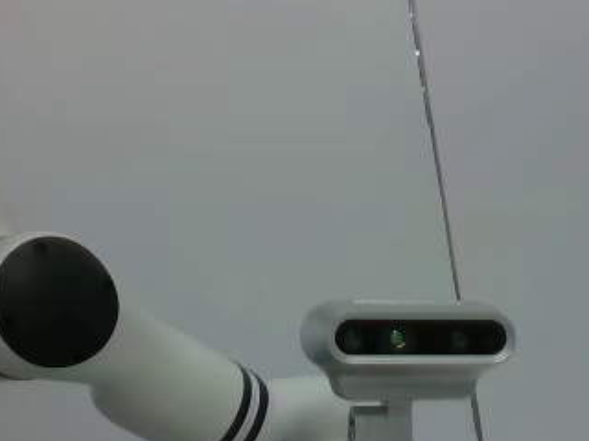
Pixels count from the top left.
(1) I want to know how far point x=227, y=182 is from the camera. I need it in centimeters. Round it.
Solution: 87 cm
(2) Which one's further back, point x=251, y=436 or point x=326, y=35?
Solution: point x=326, y=35
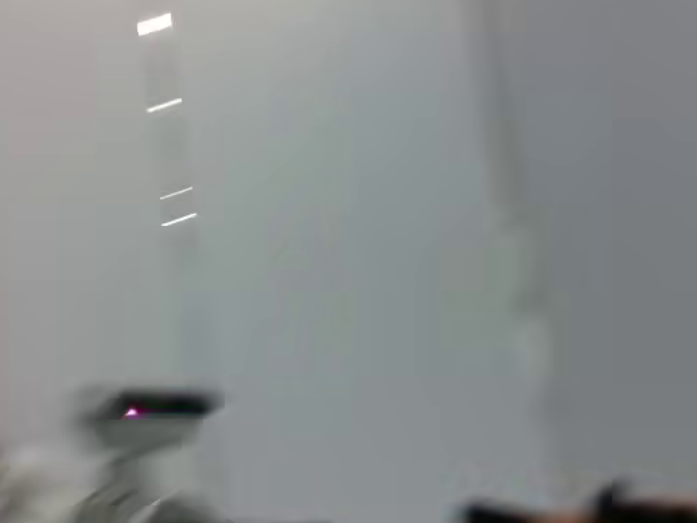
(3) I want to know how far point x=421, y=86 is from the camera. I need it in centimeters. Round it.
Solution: 97 cm
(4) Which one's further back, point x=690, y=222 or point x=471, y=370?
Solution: point x=471, y=370
